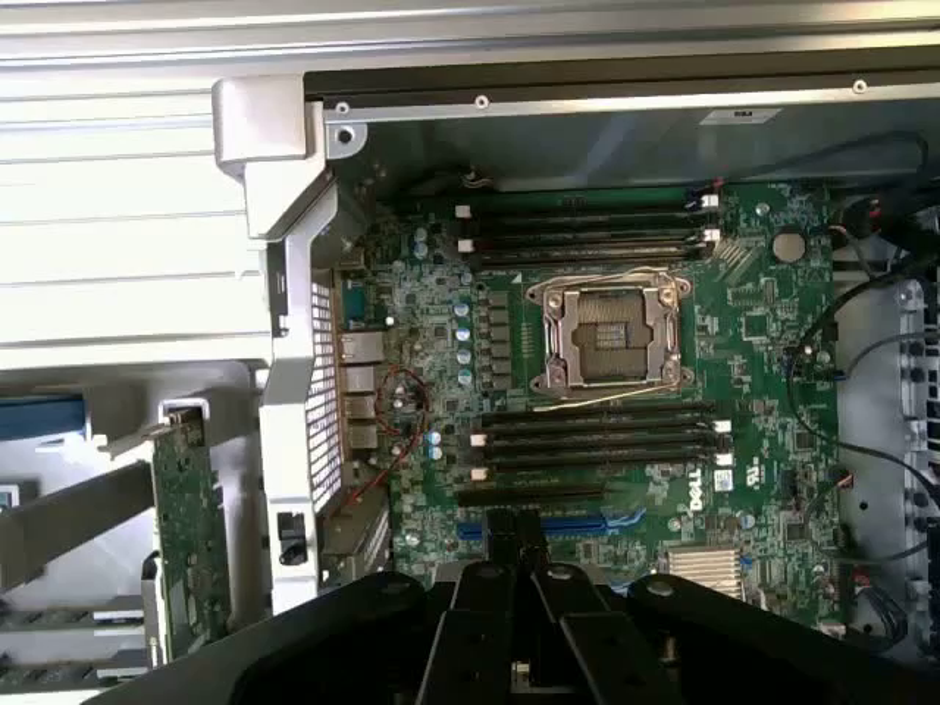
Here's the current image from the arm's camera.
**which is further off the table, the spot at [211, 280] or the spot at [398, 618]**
the spot at [398, 618]

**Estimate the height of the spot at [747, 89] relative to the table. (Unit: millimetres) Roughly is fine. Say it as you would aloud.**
one hundred fifty-two millimetres

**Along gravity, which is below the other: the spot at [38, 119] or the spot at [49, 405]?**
the spot at [38, 119]

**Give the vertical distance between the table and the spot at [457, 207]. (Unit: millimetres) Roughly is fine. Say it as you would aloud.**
twenty-seven millimetres

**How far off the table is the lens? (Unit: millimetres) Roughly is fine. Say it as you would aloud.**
three hundred sixty-five millimetres

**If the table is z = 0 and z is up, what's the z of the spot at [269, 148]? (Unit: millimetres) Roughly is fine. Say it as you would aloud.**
one hundred sixty-one millimetres

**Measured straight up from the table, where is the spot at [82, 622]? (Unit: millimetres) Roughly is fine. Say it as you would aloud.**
fifteen millimetres

